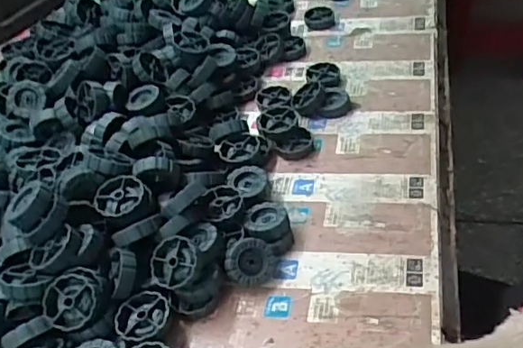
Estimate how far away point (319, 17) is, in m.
0.664
